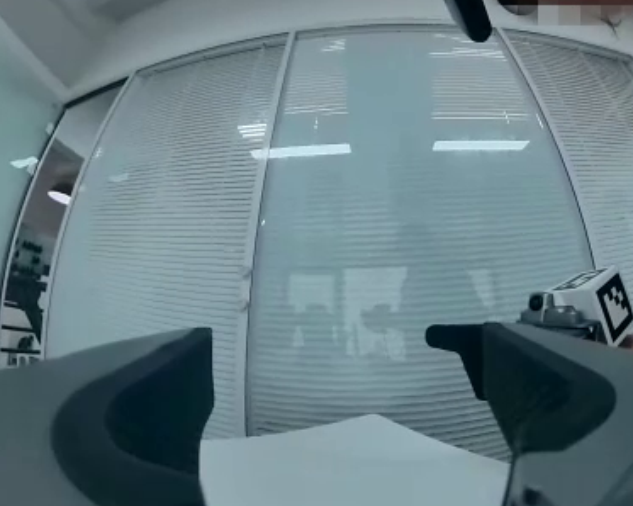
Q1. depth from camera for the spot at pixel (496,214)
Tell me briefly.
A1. Measured from the camera, the spot at pixel (496,214) is 66 cm away.

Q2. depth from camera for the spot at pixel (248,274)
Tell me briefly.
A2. Measured from the camera, the spot at pixel (248,274) is 78 cm away.

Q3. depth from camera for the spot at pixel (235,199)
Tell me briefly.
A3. Measured from the camera, the spot at pixel (235,199) is 86 cm away.

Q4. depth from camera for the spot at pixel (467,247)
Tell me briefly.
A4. Measured from the camera, the spot at pixel (467,247) is 66 cm away.

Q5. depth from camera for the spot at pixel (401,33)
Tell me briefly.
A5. Measured from the camera, the spot at pixel (401,33) is 91 cm away.

